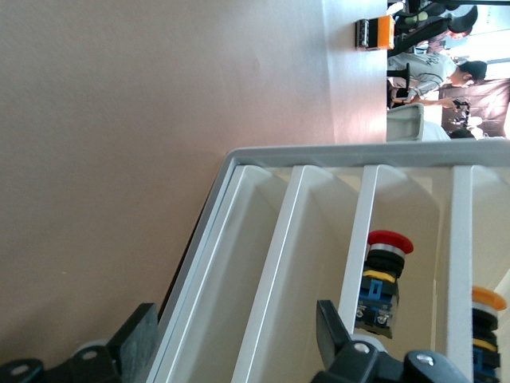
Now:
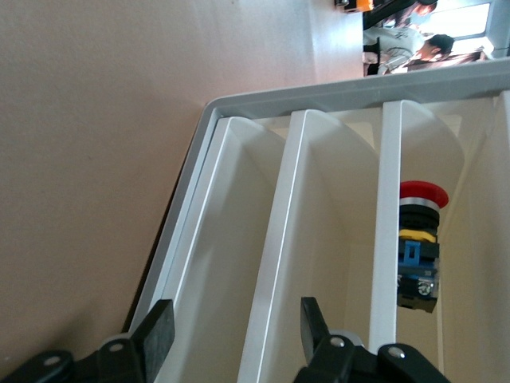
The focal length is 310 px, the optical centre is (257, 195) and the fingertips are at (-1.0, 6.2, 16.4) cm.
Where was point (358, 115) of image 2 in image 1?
[347, 171]
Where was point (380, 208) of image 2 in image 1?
[350, 252]
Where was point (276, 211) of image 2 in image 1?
[275, 242]
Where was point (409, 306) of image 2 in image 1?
[373, 331]
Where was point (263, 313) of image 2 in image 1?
[258, 322]
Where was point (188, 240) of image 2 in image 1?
[205, 263]
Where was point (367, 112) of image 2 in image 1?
[354, 169]
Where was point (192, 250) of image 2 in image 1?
[208, 272]
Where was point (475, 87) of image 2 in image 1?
[435, 160]
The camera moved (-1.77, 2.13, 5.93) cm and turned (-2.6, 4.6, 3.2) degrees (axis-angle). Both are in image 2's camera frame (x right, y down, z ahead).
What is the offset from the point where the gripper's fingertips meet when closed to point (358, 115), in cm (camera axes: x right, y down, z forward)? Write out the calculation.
In image 1: (347, 171)
Lens distortion: small
Corrected for the turn = (347, 171) rotated by (2.6, -4.6, -3.2) degrees = (319, 153)
Shift in x = 319 - 358 = -39 px
Pixels from centre = 319 - 257 = 62 px
Depth = (focal length * move right - pixels from centre * move ahead) / shift = (310 * (-1.77) - 62 * 5.93) / (-39) = (-548.7 - 367.66) / (-39) = -916.36 / (-39) = 23.5 cm
Right of the camera = (x - centre x) * depth / focal length = (358 - 257) * 23.5 / 310 = 7.7 cm
Down from the camera = (y - centre y) * depth / focal length = (115 - 195) * 23.5 / 310 = -6.1 cm
From the fingertips = (right, down, depth) - fingertips = (7.7, -6.1, 23.5) - (-1.0, 6.2, 16.4) = (8.7, -12.3, 7.1) cm
Would the fingertips close on that exact spot? no
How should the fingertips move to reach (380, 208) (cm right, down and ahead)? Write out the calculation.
In image 1: (350, 252)
Lens distortion: small
Corrected for the turn = (350, 252) rotated by (2.6, -4.6, -3.2) degrees = (325, 232)
Shift in x = 325 - 380 = -55 px
Pixels from centre = 325 - 257 = 68 px
Depth = (focal length * move right - pixels from centre * move ahead) / shift = (310 * (-1.77) - 68 * 5.93) / (-55) = (-548.7 - 403.24) / (-55) = -951.94 / (-55) = 17.3 cm
Right of the camera = (x - centre x) * depth / focal length = (380 - 257) * 17.3 / 310 = 6.9 cm
Down from the camera = (y - centre y) * depth / focal length = (208 - 195) * 17.3 / 310 = 0.7 cm
From the fingertips = (right, down, depth) - fingertips = (6.9, 0.7, 17.3) - (-1.0, 6.2, 16.4) = (7.9, -5.5, 0.9) cm
Would the fingertips close on that exact spot? no
